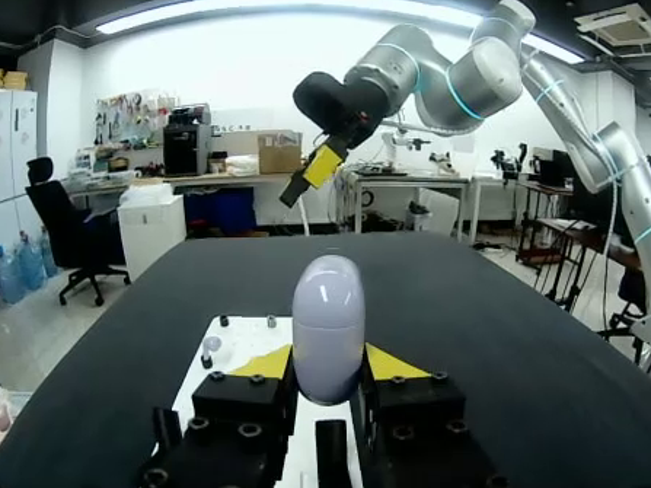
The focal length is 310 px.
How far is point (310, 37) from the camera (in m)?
2.77
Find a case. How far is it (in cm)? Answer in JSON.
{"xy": [329, 328], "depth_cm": 9.6}
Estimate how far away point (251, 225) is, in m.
2.99
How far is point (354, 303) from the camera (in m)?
0.10
